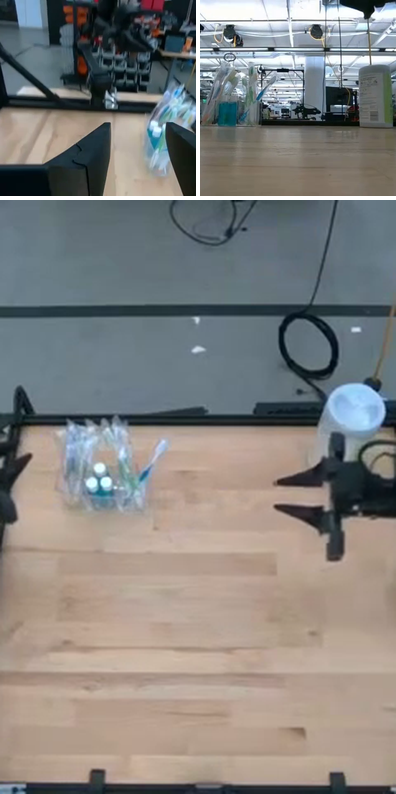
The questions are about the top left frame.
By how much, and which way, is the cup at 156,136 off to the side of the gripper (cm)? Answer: right 8.5 cm
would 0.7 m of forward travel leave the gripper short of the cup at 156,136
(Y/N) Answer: N
